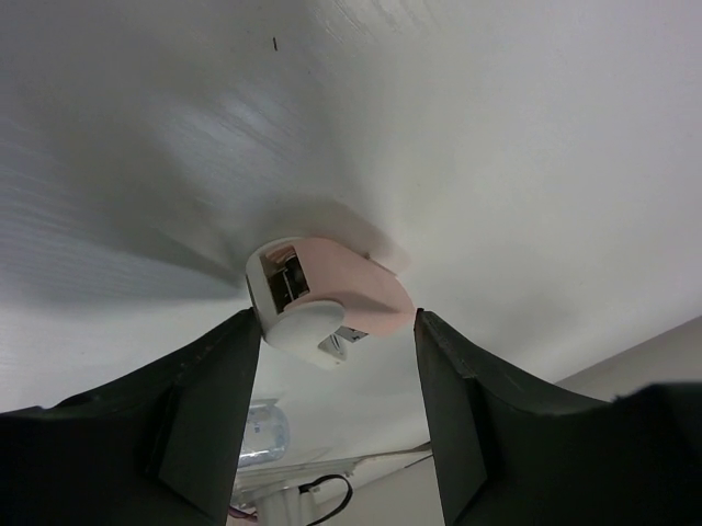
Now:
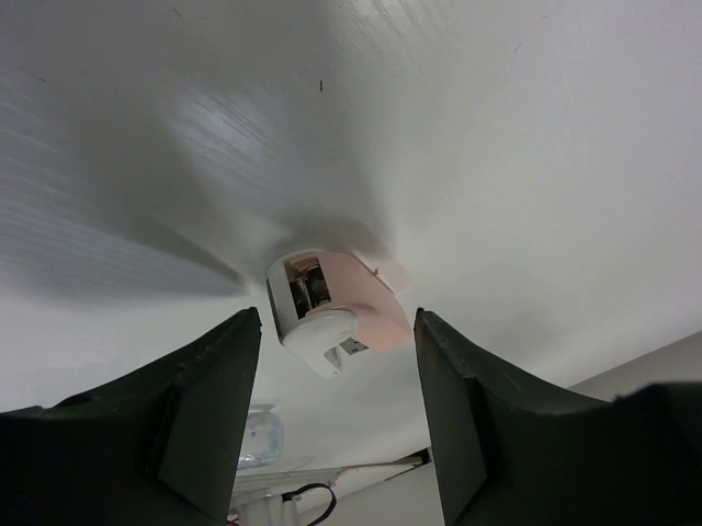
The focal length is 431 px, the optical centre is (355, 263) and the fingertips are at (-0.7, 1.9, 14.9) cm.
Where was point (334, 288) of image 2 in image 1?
[313, 278]
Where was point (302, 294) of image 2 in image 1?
[285, 285]
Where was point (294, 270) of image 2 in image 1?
[271, 262]
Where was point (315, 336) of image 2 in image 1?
[300, 330]
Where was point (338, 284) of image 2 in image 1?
[318, 273]
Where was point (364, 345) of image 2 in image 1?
[364, 332]
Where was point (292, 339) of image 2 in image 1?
[275, 334]
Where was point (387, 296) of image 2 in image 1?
[384, 279]
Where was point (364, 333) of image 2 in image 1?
[357, 321]
